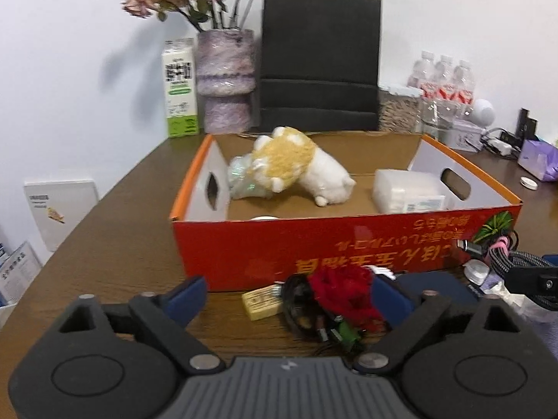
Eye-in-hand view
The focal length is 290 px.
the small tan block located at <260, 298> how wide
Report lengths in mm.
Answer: 29 mm
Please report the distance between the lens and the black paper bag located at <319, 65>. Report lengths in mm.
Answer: 556 mm
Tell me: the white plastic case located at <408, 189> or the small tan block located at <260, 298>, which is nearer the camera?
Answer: the small tan block
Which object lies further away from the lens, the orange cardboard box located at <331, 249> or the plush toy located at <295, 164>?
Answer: the plush toy
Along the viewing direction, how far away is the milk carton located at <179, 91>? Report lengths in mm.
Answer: 588 mm
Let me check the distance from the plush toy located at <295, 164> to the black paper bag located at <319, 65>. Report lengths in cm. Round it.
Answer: 35 cm
